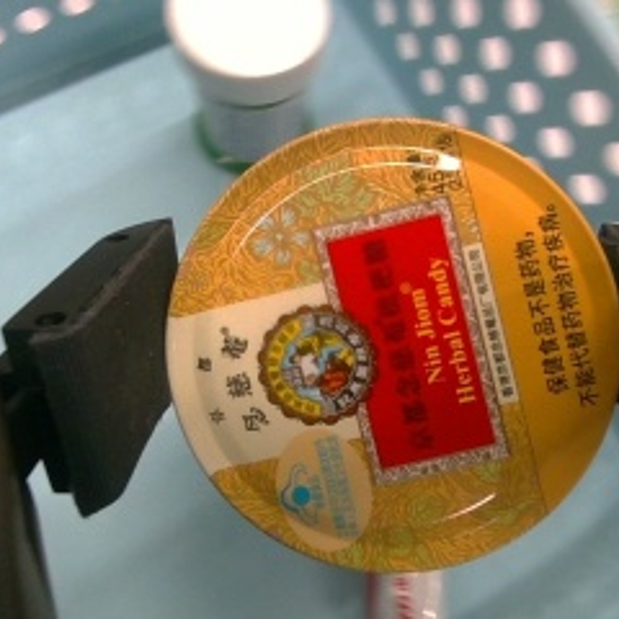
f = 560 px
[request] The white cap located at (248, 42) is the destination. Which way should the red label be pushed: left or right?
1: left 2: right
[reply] 1
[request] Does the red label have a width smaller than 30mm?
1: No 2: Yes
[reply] 2
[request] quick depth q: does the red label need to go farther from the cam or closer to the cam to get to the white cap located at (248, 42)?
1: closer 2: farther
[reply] 2
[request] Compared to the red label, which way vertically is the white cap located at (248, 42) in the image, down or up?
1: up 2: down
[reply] 1
